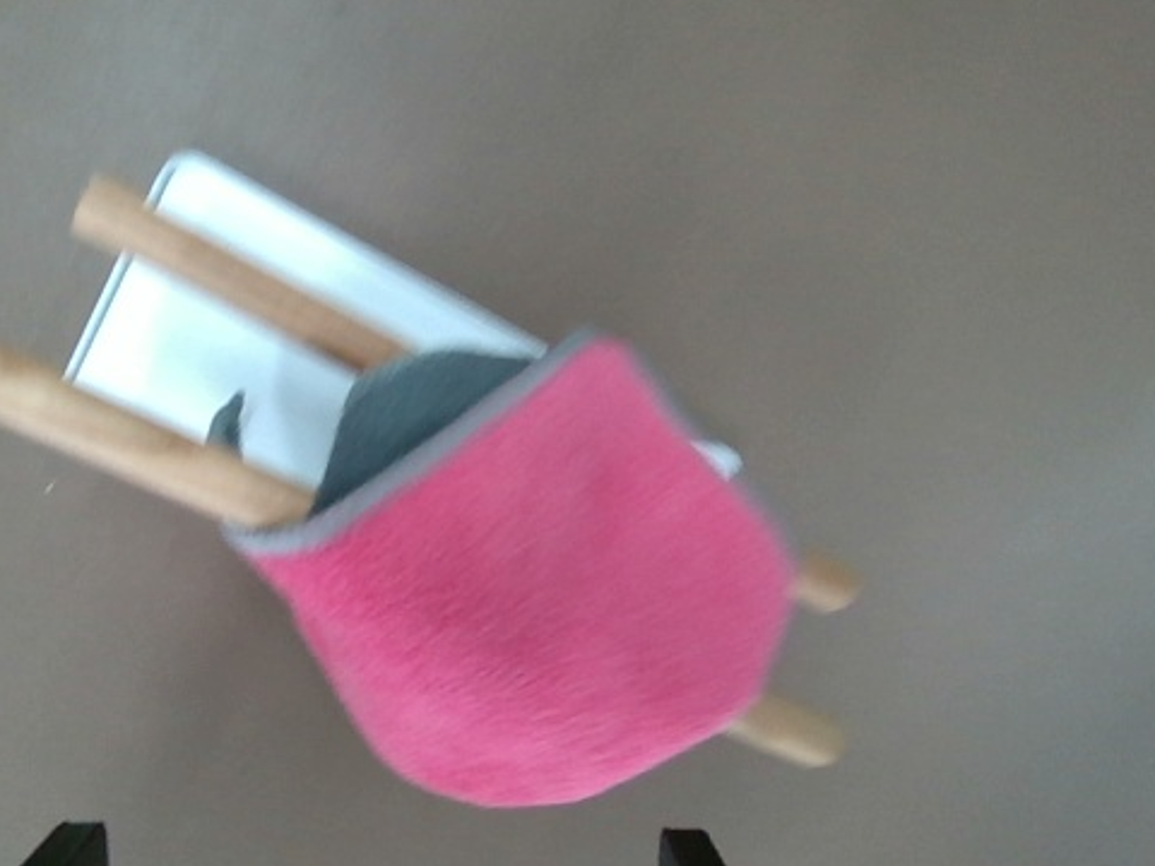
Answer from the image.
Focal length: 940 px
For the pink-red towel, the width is 103 mm.
